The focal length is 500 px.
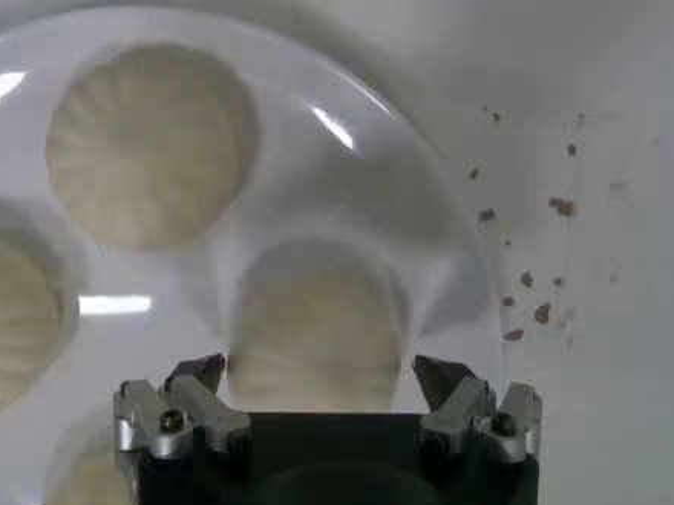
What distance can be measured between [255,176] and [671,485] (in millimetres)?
287

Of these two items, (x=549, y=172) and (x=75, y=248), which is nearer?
(x=75, y=248)

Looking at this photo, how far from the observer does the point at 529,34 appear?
25.9 centimetres

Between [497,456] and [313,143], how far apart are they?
0.147 metres

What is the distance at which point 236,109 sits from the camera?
21.8cm

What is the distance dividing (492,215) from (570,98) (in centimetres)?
7.2

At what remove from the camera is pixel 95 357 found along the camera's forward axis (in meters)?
0.232

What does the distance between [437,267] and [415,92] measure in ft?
0.285

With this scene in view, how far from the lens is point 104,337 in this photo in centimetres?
23.2

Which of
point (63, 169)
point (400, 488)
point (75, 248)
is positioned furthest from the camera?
point (75, 248)

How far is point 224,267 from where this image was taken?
0.237m

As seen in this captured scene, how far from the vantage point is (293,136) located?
8.97 inches

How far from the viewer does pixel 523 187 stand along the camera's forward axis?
266mm

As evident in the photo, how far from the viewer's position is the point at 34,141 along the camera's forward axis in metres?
0.209

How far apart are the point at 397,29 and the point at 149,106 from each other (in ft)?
0.419

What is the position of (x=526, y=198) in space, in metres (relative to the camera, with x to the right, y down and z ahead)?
(0.097, -0.028, 0.266)

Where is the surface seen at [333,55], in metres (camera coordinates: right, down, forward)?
(-0.002, -0.096, 0.243)

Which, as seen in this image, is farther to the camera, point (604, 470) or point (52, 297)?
point (604, 470)

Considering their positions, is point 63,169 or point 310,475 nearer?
point 310,475

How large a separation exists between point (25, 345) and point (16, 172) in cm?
7.7

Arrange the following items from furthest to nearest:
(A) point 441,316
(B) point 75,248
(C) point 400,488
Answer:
1. (A) point 441,316
2. (B) point 75,248
3. (C) point 400,488

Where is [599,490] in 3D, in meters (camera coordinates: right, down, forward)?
(0.144, 0.132, 0.289)

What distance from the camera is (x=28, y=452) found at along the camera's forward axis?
0.756 feet
